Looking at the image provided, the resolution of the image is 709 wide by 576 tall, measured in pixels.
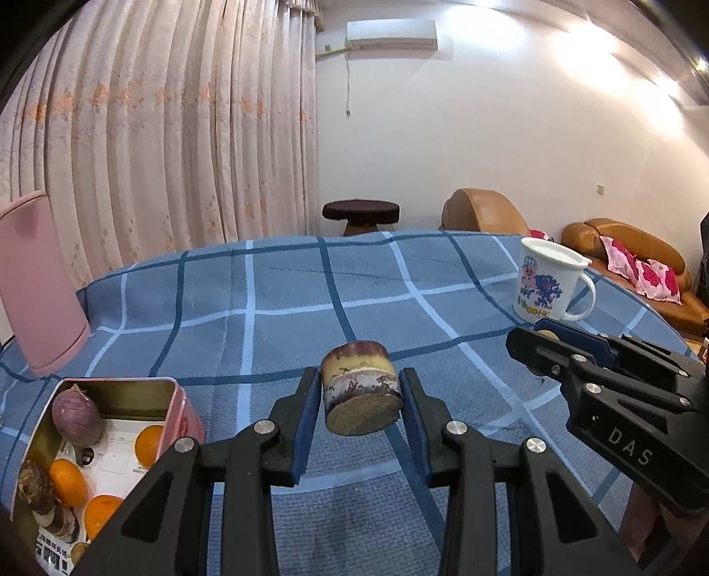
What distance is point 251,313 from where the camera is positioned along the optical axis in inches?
11.78

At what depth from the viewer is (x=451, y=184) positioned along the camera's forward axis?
2.201 metres

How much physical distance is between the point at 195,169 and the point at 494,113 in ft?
7.742

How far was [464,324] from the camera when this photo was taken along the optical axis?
294mm

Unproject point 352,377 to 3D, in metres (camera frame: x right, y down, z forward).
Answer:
(-0.002, 0.028, 0.103)

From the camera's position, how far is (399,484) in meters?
0.141

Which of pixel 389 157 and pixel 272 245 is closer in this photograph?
pixel 272 245

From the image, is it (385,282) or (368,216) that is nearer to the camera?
(385,282)

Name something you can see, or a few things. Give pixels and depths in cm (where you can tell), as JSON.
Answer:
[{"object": "purple fruit", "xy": [76, 414]}, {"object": "open pink tin", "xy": [177, 399], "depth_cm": 13.8}, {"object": "dark stool", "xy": [360, 213], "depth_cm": 194.6}, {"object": "pink lid", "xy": [38, 284]}]

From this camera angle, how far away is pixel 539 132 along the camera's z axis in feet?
5.547

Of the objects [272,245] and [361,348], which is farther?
[272,245]

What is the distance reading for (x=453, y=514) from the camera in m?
0.047

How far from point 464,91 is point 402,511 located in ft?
8.881

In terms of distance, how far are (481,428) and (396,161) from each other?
8.159 feet

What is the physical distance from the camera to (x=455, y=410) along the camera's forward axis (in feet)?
0.627

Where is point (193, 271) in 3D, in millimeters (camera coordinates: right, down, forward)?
(-225, -47, 324)

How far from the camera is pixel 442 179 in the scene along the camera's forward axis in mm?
2197

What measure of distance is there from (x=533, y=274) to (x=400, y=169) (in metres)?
2.308
